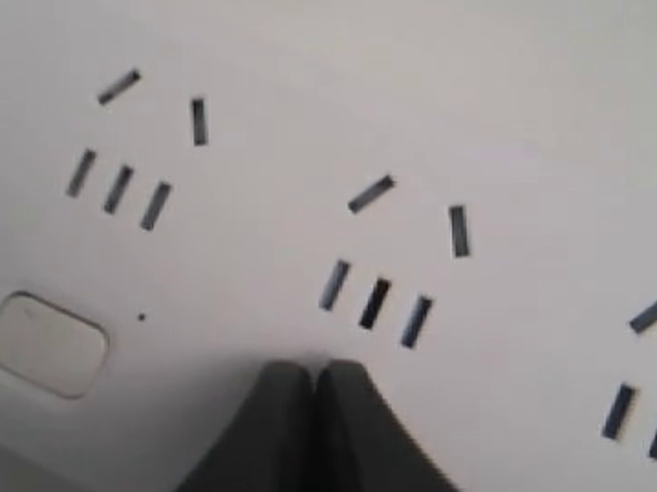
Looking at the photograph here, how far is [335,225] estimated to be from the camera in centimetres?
12.7

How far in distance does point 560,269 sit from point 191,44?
0.062 meters

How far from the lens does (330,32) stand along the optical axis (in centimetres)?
13.3

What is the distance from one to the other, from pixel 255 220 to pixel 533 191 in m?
0.039

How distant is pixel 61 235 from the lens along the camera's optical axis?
129mm

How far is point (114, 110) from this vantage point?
13.0cm

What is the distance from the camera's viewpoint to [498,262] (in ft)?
0.412

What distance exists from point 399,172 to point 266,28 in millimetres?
30

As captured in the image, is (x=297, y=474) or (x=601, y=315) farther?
(x=601, y=315)

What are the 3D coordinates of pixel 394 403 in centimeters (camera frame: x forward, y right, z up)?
(12.4, 0.9, -2.2)

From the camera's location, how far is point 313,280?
126 mm

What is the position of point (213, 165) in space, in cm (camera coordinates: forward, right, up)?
(12.9, -1.7, 1.2)

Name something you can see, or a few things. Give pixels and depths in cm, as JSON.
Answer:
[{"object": "strip", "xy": [335, 286], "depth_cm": 12.7}]

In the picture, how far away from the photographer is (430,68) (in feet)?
0.430

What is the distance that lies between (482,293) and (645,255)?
23 millimetres

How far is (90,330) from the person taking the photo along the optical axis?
0.418 ft

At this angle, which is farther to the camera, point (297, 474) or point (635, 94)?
point (635, 94)
